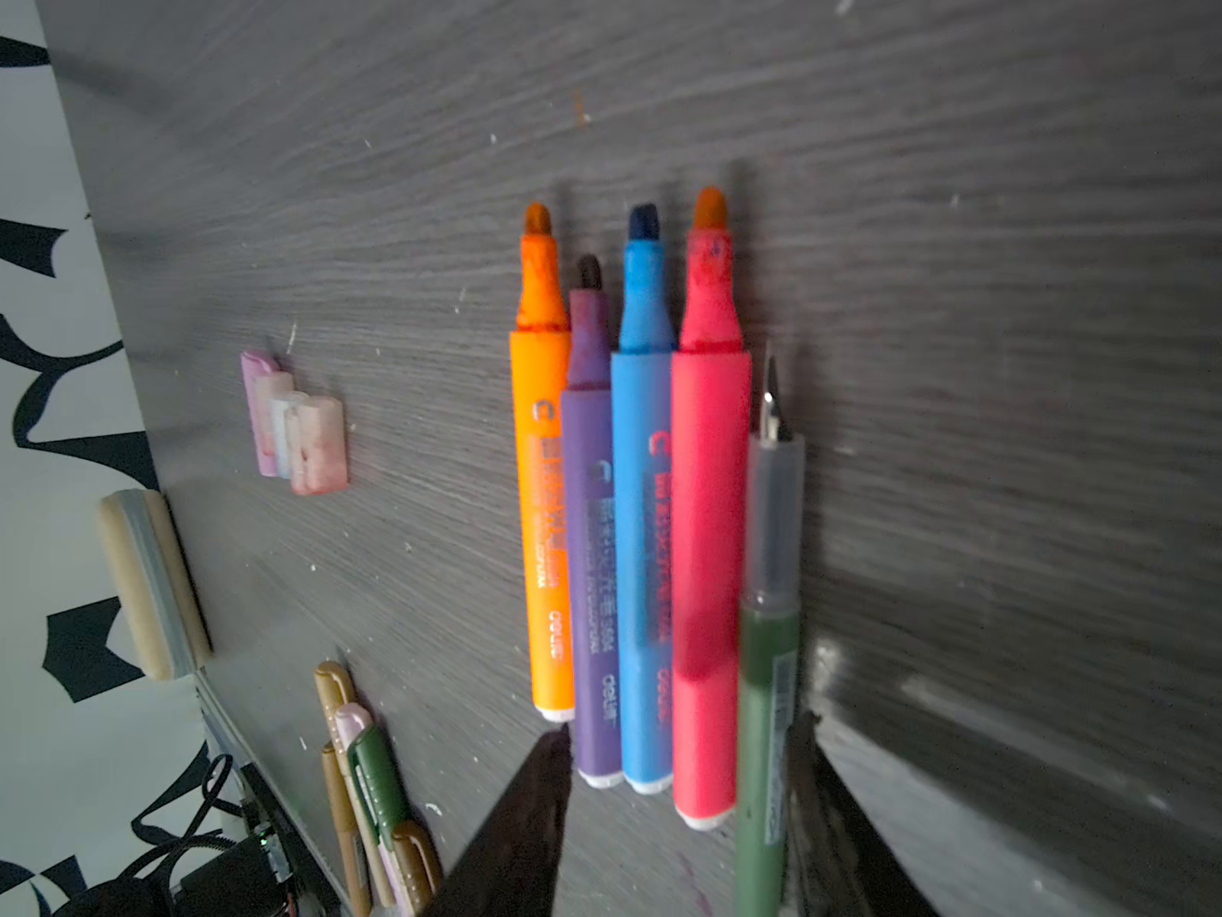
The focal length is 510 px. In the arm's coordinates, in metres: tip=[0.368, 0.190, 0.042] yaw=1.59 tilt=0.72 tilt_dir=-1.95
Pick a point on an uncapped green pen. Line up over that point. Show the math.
Uncapped green pen: at (762, 675)
Where the gripper would land: (721, 710)
Gap right in the image ~ 0.009 m
Gap up in the image ~ 0.010 m
Image right, in the arm's axes = (cos(yaw), sin(yaw)) = (cos(1.59), sin(1.59)) = (-0.019, 1.000)
Image up, in the arm's axes = (-sin(yaw), cos(yaw)) = (-1.000, -0.019)
Move = gap right * image right + gap up * image up = 0.009 * (-0.019, 1.000) + 0.010 * (-1.000, -0.019) = (-0.010, 0.009) m
Target = tip + move = (0.368, 0.190) + (-0.010, 0.009) = (0.358, 0.199) m
Distance to move = sqrt((-0.010)**2 + 0.009**2) = 0.013 m
Lined up to begin with (within 0.02 m)? 0.013 < 0.02, so yes
